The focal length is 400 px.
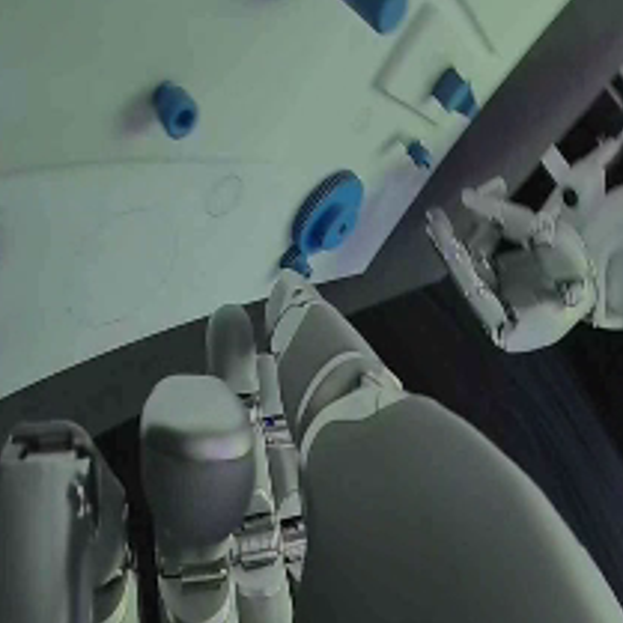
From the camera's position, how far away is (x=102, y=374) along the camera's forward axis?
0.809 ft

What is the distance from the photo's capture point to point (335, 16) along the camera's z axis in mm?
181

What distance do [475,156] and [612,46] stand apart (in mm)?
282

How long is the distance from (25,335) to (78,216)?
5.8cm

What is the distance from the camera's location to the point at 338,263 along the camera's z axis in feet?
1.319

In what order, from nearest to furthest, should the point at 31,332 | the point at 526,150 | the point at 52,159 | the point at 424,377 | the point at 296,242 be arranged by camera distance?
the point at 52,159 → the point at 31,332 → the point at 296,242 → the point at 526,150 → the point at 424,377

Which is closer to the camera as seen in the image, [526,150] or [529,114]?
[529,114]

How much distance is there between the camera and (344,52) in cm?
20.3

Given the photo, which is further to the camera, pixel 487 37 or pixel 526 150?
pixel 526 150

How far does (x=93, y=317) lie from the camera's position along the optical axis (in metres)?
0.206

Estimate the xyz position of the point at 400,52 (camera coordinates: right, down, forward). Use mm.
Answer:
(48, -126, 224)

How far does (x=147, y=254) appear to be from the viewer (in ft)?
0.682

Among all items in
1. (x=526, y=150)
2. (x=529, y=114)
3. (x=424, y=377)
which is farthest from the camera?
(x=424, y=377)

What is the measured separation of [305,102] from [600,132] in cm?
177.9

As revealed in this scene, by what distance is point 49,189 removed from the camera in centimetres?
14.1

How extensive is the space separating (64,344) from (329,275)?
25.7 cm

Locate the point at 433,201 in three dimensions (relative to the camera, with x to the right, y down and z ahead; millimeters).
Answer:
(140, -109, 465)

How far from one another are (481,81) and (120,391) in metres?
0.340

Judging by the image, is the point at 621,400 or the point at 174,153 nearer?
the point at 174,153

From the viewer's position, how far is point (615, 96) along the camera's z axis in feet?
4.154

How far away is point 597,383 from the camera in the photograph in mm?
2408

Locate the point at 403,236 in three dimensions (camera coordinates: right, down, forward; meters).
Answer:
(0.112, -0.076, 0.492)

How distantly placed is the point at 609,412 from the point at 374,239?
2.900m
